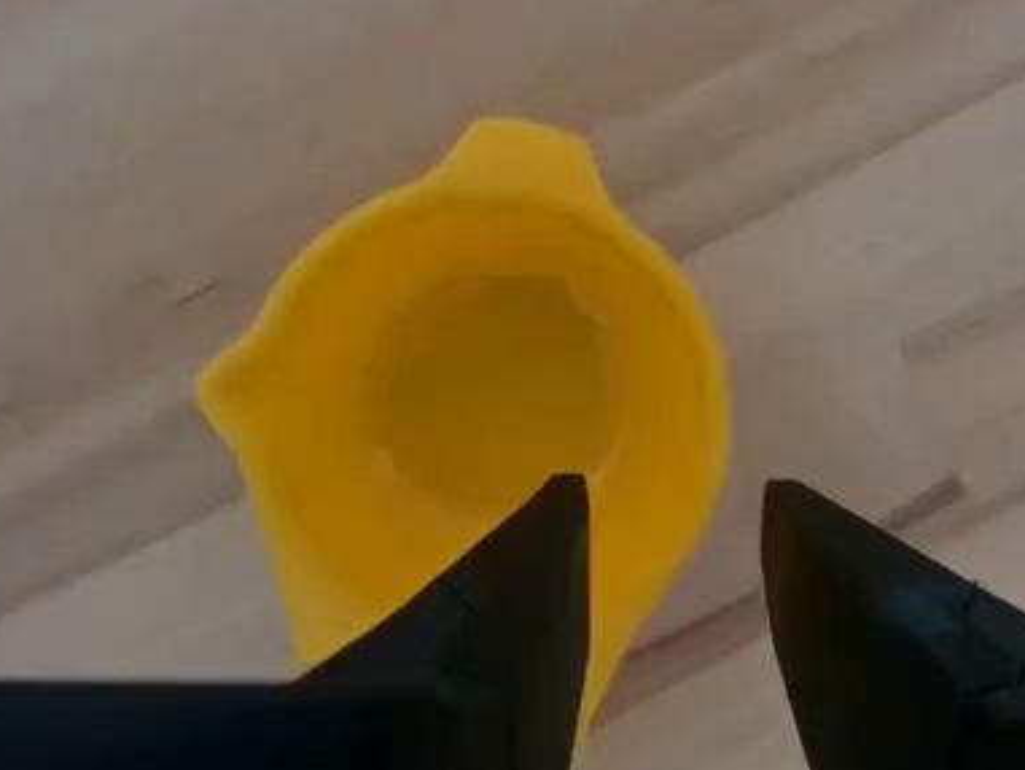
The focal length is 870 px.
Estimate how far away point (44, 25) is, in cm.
13.8
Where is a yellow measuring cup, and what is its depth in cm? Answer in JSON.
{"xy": [480, 354], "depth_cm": 14.9}
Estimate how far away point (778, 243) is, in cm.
15.4
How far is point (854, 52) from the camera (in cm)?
15.1
